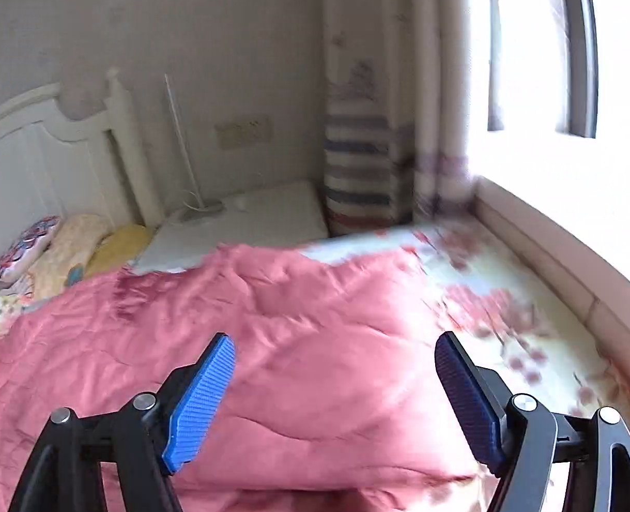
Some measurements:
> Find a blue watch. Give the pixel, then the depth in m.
The camera can't see the blue watch from here.
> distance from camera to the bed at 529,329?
0.230 m.
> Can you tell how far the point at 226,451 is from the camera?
0.169 m.
